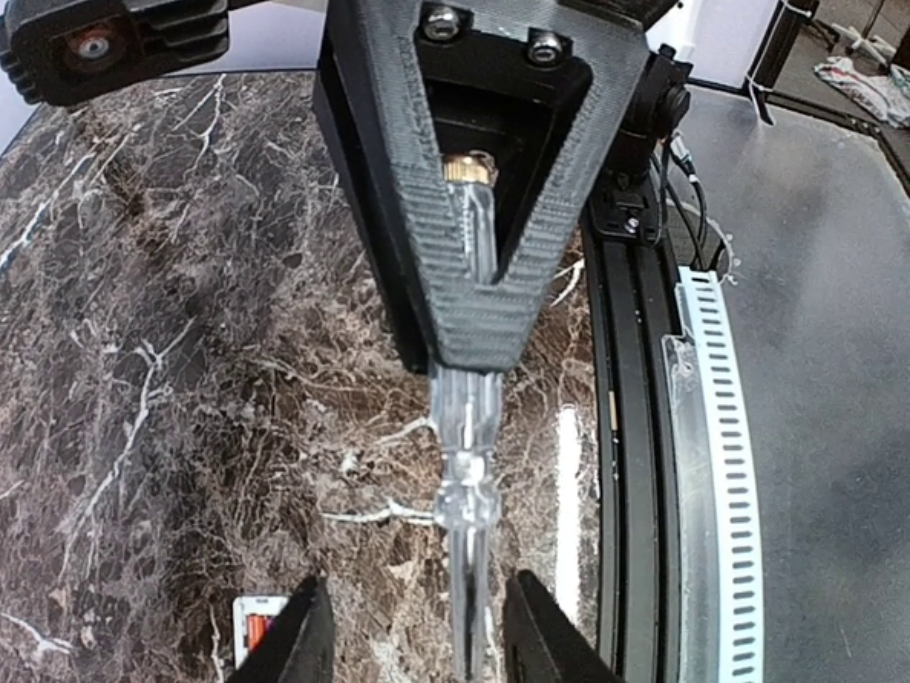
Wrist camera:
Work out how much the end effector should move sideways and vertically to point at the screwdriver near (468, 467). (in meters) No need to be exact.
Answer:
right by 0.01 and up by 0.02
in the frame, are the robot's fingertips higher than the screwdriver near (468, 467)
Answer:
no
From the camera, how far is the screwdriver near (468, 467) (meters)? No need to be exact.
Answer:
0.09
